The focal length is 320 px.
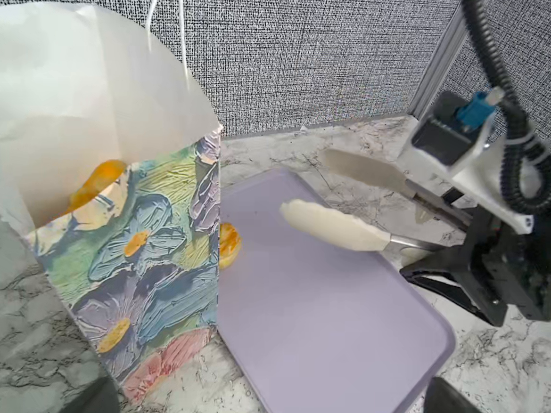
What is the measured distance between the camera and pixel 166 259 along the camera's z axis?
0.728 feet

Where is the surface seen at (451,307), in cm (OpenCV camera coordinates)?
(25.7, 13.9, 46.6)

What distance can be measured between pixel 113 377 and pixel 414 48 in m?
0.850

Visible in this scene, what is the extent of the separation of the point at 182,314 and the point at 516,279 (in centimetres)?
25.9

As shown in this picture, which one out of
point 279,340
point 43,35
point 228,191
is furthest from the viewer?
point 228,191

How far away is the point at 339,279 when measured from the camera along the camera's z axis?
1.496ft

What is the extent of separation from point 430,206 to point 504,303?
0.334ft

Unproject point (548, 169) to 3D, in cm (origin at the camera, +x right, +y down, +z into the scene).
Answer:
(16.3, -2.0, 19.2)

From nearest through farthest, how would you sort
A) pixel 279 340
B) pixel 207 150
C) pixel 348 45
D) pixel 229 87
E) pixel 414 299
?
1. pixel 207 150
2. pixel 279 340
3. pixel 414 299
4. pixel 229 87
5. pixel 348 45

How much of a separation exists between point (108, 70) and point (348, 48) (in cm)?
53.3

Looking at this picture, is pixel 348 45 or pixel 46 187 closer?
pixel 46 187

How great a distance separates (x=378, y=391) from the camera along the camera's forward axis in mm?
364

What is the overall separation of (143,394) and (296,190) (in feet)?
1.207

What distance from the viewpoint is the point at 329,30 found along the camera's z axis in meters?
0.640

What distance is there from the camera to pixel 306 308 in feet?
1.358

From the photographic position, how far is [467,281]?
21.6cm

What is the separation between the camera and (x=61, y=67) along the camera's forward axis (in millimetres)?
284

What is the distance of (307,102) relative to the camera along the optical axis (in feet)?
2.380

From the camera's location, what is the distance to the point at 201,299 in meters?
0.296

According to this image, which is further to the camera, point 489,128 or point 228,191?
point 228,191

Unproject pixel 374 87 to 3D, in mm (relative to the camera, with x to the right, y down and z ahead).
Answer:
(242, -274, 793)

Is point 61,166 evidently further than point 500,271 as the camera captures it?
Yes

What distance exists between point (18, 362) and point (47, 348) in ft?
0.088
